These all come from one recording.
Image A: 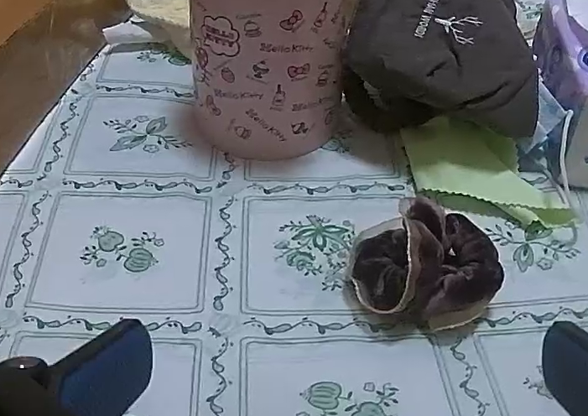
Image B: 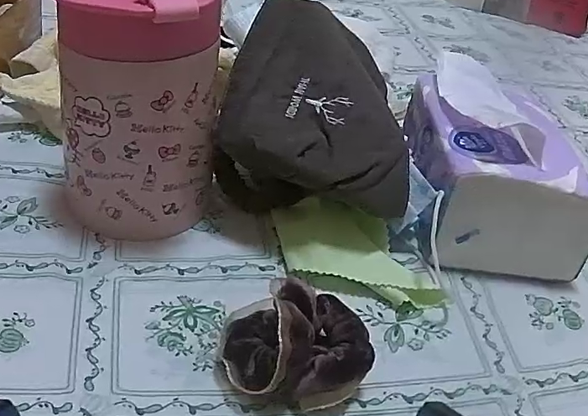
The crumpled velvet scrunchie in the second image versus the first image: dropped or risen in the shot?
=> Dropped.
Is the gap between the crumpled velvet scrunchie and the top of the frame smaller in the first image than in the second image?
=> Yes.
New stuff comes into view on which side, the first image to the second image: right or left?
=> Right.
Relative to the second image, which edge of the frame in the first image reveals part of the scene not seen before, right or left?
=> Left.
